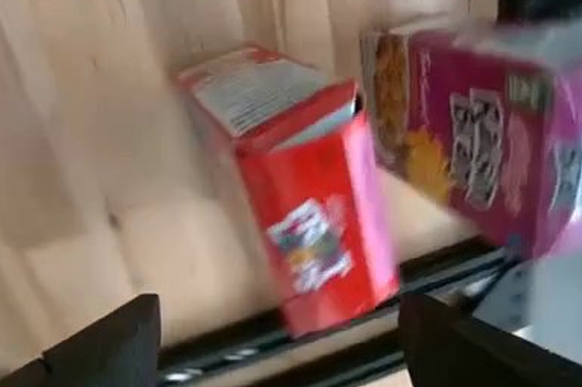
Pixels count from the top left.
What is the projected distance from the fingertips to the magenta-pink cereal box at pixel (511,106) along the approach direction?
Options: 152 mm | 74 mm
74 mm
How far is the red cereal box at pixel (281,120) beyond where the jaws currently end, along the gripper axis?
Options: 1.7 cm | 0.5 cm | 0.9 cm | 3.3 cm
3.3 cm
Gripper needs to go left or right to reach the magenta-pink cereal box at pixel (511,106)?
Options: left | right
right
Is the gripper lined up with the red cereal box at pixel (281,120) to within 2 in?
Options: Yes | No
Yes
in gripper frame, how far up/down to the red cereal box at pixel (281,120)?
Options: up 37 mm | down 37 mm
up 37 mm
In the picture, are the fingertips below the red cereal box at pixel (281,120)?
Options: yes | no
yes
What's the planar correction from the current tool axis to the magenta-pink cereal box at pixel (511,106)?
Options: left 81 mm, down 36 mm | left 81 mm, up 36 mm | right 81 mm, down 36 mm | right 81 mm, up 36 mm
right 81 mm, up 36 mm
